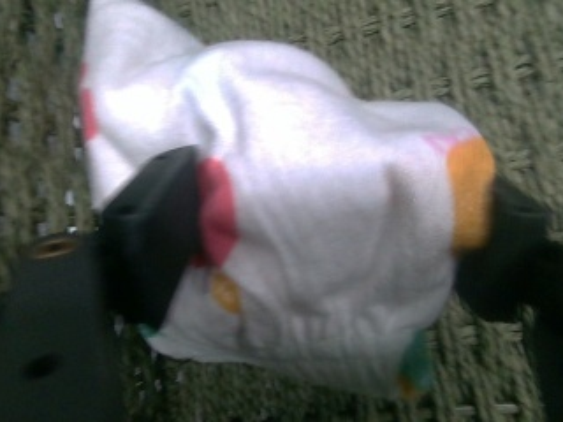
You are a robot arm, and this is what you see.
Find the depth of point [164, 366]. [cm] 13.0
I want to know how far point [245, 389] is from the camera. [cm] 12.5
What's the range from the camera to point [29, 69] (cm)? 10.1
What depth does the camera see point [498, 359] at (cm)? 11.5
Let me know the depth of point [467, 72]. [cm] 12.2
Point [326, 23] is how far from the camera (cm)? 13.3
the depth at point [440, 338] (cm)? 11.9
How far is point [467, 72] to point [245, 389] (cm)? 12.6
